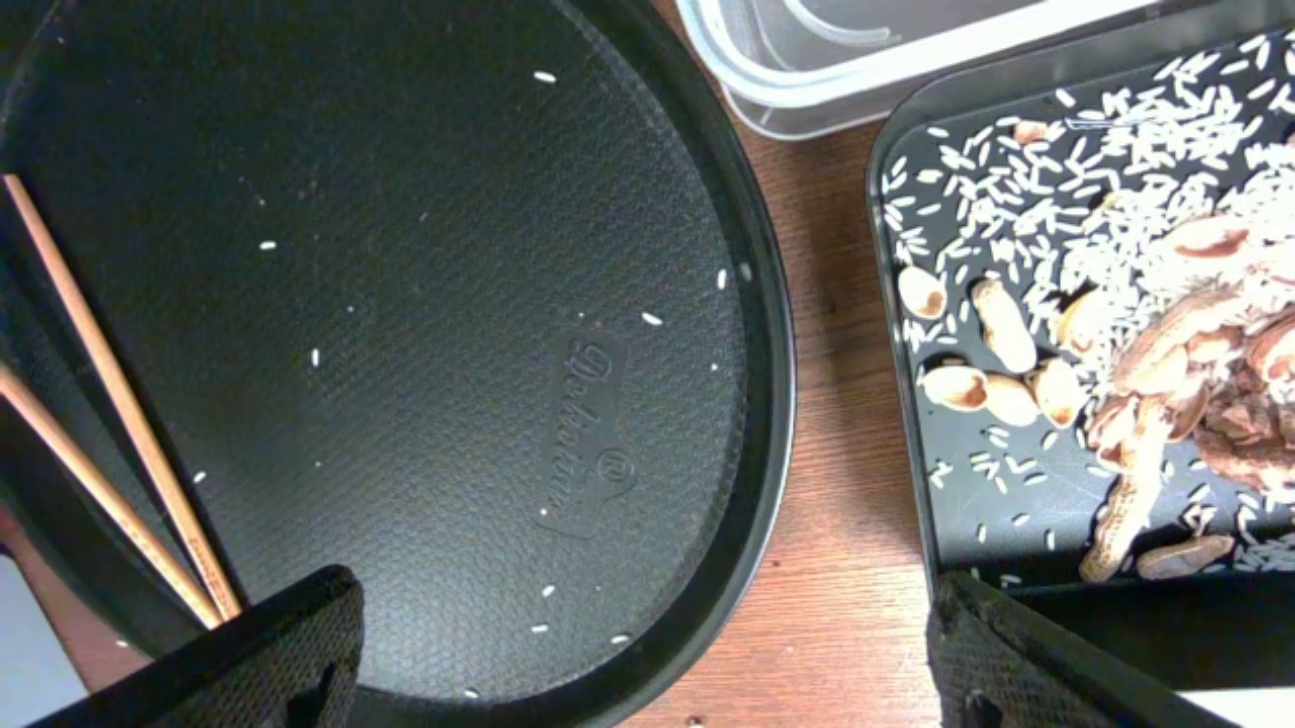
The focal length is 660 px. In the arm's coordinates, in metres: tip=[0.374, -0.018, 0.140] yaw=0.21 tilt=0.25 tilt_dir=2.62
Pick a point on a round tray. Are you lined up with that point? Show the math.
Round tray: at (405, 304)
Going straight down, the gripper lands at: (721, 358)
Gap right in the picture ≈ -0.121 m
Gap up in the picture ≈ 0.014 m
Picture right, in the arm's axes = (cos(yaw), sin(yaw)) = (cos(0.21), sin(0.21)) = (0.978, 0.208)
Picture up, in the arm's axes = (-sin(yaw), cos(yaw)) = (-0.208, 0.978)
Move = gap right · picture right + gap up · picture up = -0.121 · (0.978, 0.208) + 0.014 · (-0.208, 0.978) = (-0.121, -0.011) m
Target = tip + move = (0.374, -0.018) + (-0.121, -0.011) = (0.253, -0.029) m
Length of the move = √((-0.121)² + (-0.011)²) = 0.121 m
Lined up (within 0.02 m)? 0.121 ≥ 0.02, so no
